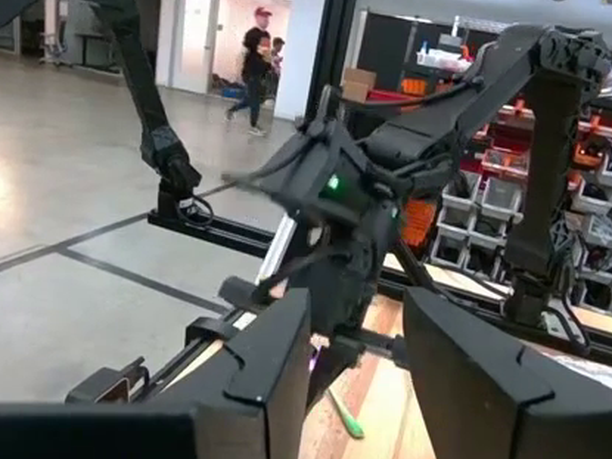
Based on this photo, what's the distance between the surface at (143, 341) and the surface at (382, 374)? (in m)
The vector from the surface at (143, 341) to the surface at (382, 374) has a length of 1.46 m.
Give the depth of the surface at (146, 315) relative to the camera. (in m)
The surface at (146, 315) has a depth from the camera of 1.96 m.
How much farther away does the surface at (286, 98) sit than the surface at (74, 375)? (in m)
The depth gap between the surface at (74, 375) and the farther surface at (286, 98) is 3.37 m.
Let me know the depth of the surface at (382, 374). (in m)
The surface at (382, 374) is at a depth of 0.55 m.
Find the distance between the surface at (127, 294) and the camera. (in m)
Looking through the camera, the surface at (127, 294) is about 2.07 m away.
Range to the surface at (143, 341)? (in m)
The picture puts the surface at (143, 341) at a depth of 1.81 m.
Estimate how far from the lens the surface at (341, 211) is. (in m)
From the lens, the surface at (341, 211) is about 0.37 m away.
